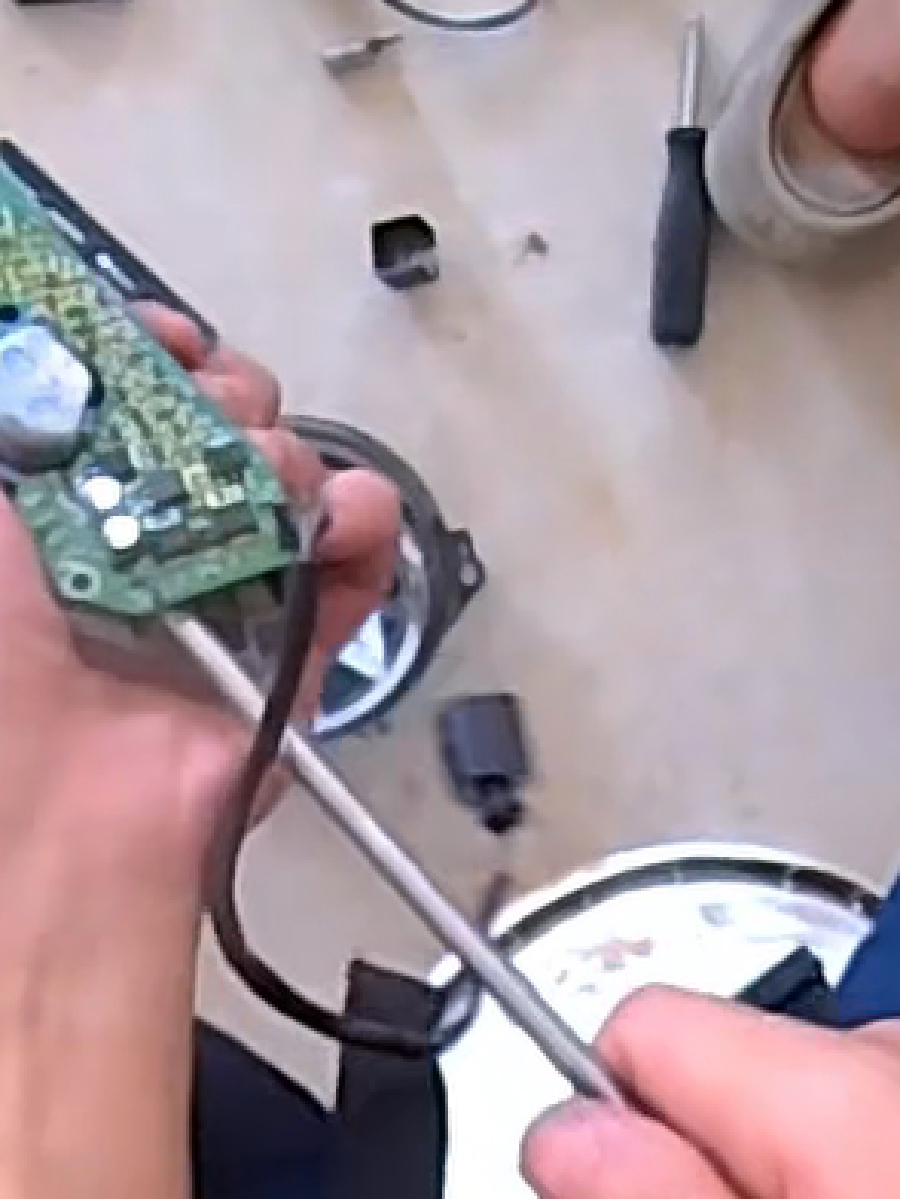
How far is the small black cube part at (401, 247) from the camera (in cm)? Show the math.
Edge pixels: (406, 213), (406, 290)
Physical size across the view: about 3.3 cm
Apparent size = 290 - 213 = 77 px
Focal length: about 1880 px
Distance = focal length * physical size / apparent size = 1880 * 3.3 / 77 = 80.6 cm
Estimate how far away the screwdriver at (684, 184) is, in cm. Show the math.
Edge pixels: (701, 21), (672, 349)
Physical size across the view: about 14.6 cm
Apparent size = sqrt((701 - 672)^2 + (349 - 21)^2) = 329 px
Distance = focal length * physical size / apparent size = 1880 * 14.6 / 329 = 83.4 cm
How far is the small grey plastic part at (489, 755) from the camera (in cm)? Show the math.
Edge pixels: (475, 692), (499, 836)
Physical size across the view: about 3.5 cm
Apparent size = sqrt((499 - 475)^2 + (836 - 692)^2) = 146 px
Distance = focal length * physical size / apparent size = 1880 * 3.5 / 146 = 45.1 cm
